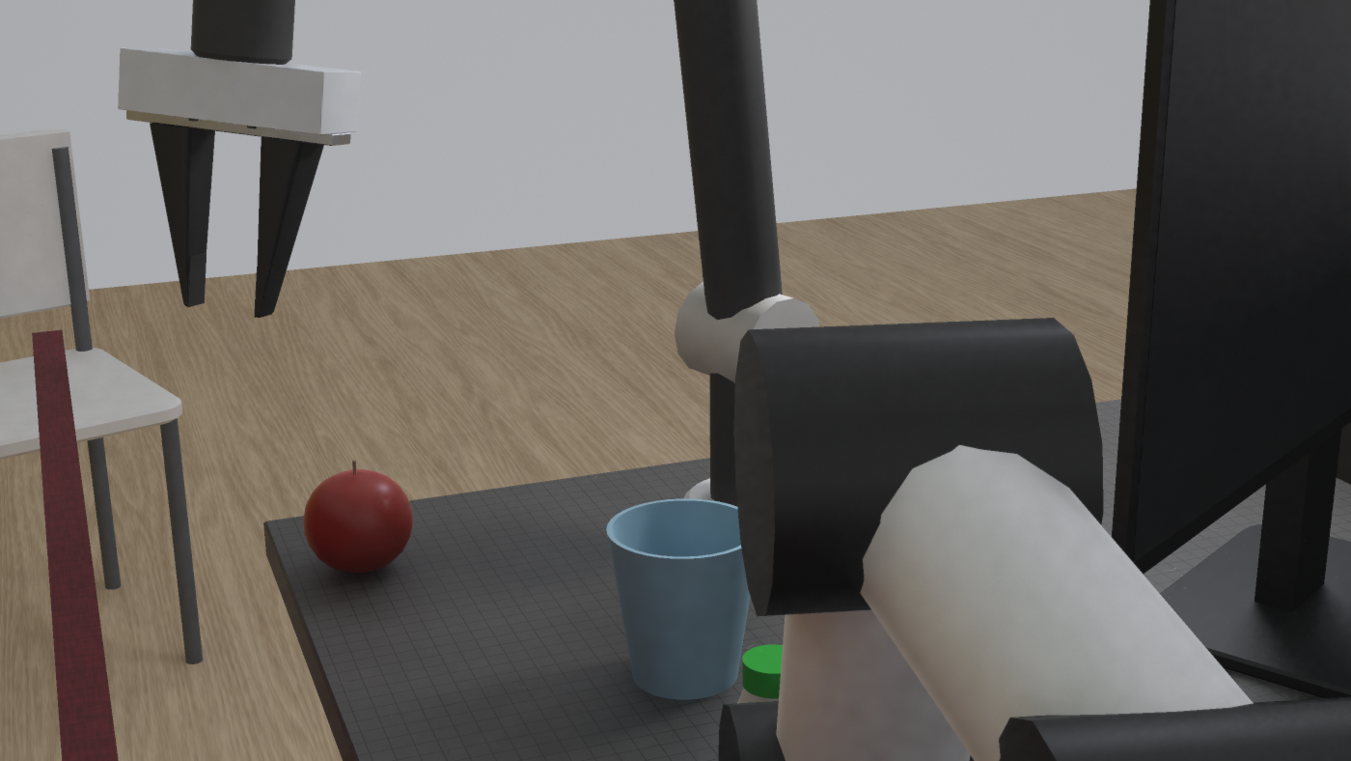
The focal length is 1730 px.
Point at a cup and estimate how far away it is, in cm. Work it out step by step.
Position in the image: (681, 595)
Edges: (669, 500), (697, 699)
Size in the image = sqrt((697 - 669)**2 + (699 - 500)**2) = 201 px
True size ~ 12.3 cm
Depth = focal length * true size / size in the image = 1730 * 12.3 / 201 = 105.9 cm
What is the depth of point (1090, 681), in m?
0.50
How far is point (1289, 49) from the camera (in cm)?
89.3
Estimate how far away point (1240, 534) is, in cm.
122.2
